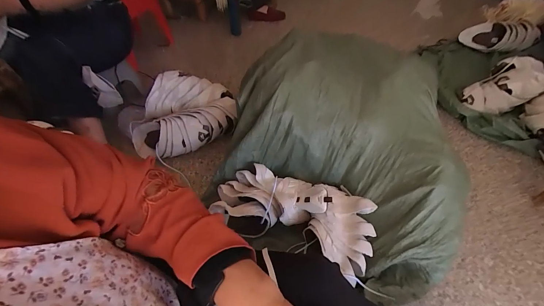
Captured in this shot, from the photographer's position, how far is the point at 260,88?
0.805m

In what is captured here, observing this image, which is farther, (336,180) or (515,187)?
(515,187)

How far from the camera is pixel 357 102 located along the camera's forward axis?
0.799 metres

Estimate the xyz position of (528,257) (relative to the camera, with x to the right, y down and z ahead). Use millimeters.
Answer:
(745, 304, 792)

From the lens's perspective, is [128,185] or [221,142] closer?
[128,185]

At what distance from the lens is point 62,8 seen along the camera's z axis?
2.759 ft

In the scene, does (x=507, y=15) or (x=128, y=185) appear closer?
(x=128, y=185)

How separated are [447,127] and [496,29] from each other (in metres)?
0.727

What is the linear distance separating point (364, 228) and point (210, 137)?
609 mm

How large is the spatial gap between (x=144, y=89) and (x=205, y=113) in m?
0.400

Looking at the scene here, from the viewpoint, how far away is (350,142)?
2.634 feet

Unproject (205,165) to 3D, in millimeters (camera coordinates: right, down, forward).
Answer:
(-246, 47, 1012)

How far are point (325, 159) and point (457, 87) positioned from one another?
2.913 feet

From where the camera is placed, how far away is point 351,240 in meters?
0.703

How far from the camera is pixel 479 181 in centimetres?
95.3

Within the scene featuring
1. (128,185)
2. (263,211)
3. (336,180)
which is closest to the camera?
(128,185)

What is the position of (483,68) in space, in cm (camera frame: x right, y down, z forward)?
(103.9, -41.7, 134.0)

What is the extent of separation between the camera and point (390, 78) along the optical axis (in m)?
0.810

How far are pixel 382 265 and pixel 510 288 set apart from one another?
0.385m

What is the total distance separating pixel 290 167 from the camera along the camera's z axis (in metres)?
0.877

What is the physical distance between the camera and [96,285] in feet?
0.712

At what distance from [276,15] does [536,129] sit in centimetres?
124.9

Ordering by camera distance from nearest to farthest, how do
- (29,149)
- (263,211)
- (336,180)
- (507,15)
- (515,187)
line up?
1. (29,149)
2. (263,211)
3. (336,180)
4. (515,187)
5. (507,15)
